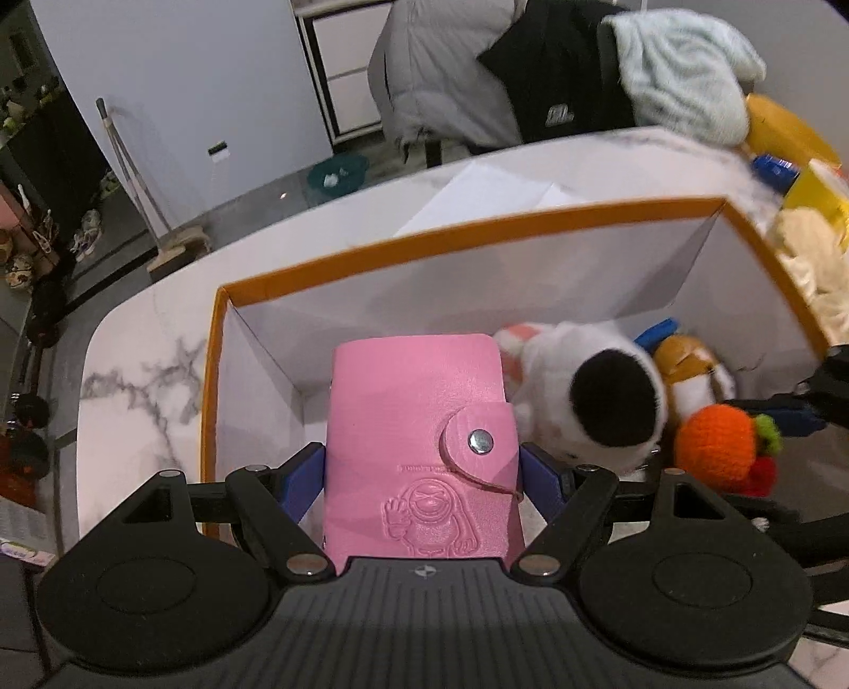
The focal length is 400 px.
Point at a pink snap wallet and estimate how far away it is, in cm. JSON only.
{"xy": [419, 445], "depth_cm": 13.4}
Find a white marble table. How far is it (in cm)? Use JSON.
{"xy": [138, 382], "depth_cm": 28.6}
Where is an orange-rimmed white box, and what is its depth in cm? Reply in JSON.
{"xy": [425, 249], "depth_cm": 17.9}
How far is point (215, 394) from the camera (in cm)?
14.5
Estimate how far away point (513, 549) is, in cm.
11.7
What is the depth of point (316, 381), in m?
0.247
